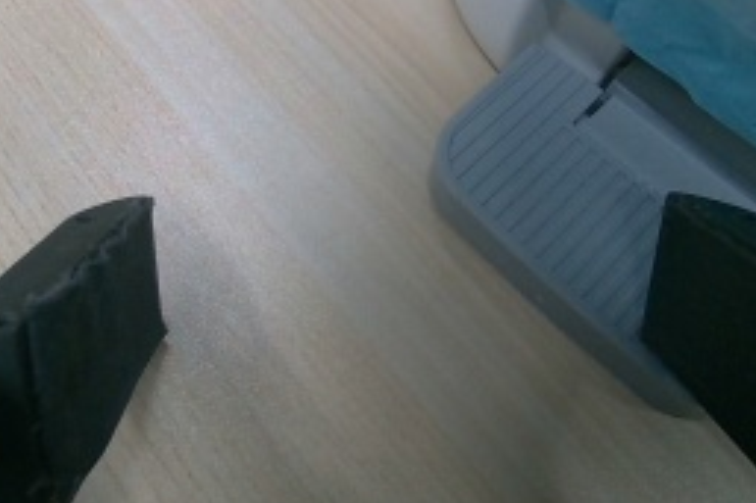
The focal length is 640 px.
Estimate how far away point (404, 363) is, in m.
0.10
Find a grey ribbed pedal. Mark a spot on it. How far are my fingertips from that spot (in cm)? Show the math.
Where the fingertips would meet: at (393, 234), depth ≈ 11.2 cm
Grey ribbed pedal: at (539, 198), depth ≈ 10.9 cm
Forward = object depth − fingertip depth = 10.9 − 11.2 = -0.3 cm
Right of the fingertips ≈ 2.5 cm
Down from the fingertips ≈ -0.6 cm
Distance = √(forward² + right² + down²) = √((-0.3)² + 2.5² + (-0.6)²) = 2.6 cm
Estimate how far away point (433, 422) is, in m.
0.10
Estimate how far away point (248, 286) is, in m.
0.11
